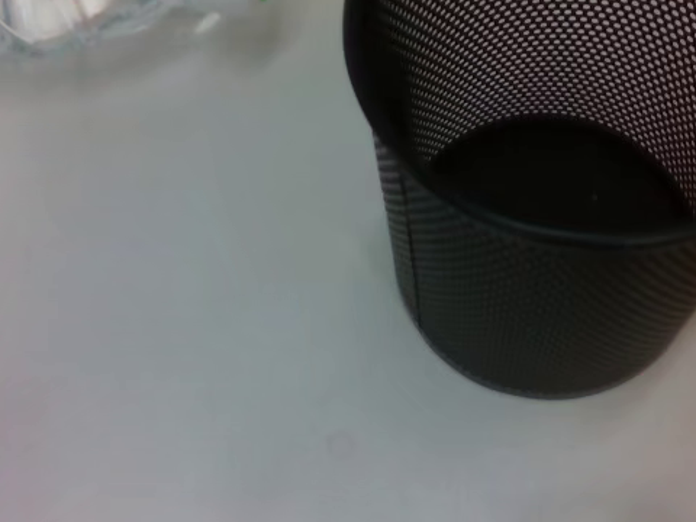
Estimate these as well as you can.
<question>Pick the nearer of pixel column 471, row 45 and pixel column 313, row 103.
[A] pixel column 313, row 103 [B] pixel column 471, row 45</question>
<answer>B</answer>
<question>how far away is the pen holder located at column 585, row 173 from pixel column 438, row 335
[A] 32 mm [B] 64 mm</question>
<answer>B</answer>
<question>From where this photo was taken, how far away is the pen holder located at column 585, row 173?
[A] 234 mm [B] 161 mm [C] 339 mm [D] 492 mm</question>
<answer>A</answer>
